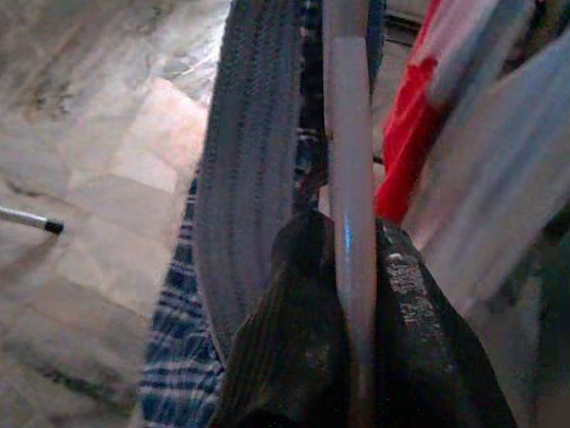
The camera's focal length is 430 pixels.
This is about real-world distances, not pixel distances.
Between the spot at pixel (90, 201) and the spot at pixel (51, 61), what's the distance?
~53.2 cm

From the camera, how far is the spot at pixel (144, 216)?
About 93.7 cm.

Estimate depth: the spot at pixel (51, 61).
About 121.4 cm from the camera.

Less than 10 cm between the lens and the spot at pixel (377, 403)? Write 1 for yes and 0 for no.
1

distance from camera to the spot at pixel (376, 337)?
It's about 6.4 cm away.

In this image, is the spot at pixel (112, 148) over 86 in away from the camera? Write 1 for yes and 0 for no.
0

